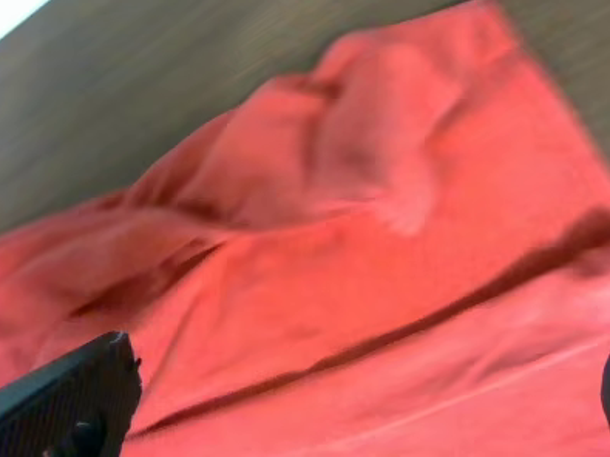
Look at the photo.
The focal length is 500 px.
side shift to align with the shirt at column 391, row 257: 1 centimeter right
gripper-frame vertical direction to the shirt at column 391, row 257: down
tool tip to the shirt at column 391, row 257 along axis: 16 centimeters
